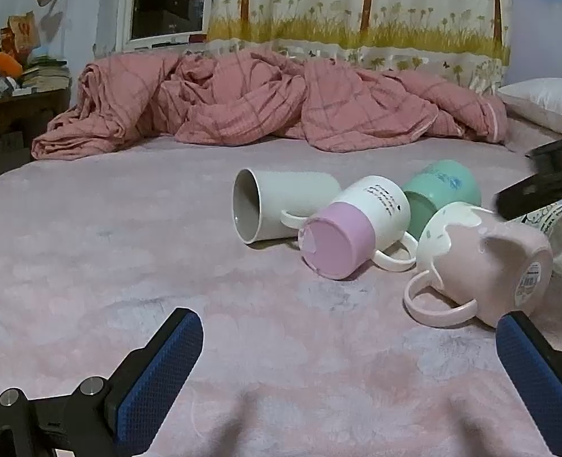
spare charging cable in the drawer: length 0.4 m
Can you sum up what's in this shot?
A gripper's fingers are over a bed where several mugs lie on their sides, with a bunched-up blanket and a patterned curtain behind.

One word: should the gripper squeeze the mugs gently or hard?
Gently

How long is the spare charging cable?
0.4 m

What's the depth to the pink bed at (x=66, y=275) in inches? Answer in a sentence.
That's 12.2 inches.

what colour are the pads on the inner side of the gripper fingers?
dark blue

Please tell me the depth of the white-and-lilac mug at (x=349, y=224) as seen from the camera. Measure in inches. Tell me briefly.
Looks like 11.9 inches.

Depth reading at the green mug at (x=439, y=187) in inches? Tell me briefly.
13.8 inches, roughly.

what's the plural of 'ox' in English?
oxen

